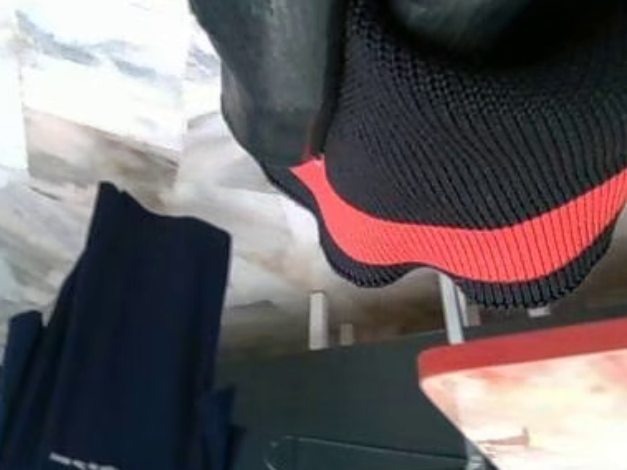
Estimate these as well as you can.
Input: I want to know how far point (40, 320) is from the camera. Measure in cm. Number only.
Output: 120.5
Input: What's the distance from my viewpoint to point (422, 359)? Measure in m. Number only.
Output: 0.441
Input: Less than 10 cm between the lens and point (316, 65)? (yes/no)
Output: yes
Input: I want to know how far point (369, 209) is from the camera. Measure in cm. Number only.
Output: 7.4
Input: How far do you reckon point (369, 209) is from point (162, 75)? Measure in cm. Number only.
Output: 119.7
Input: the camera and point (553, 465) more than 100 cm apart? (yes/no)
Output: no
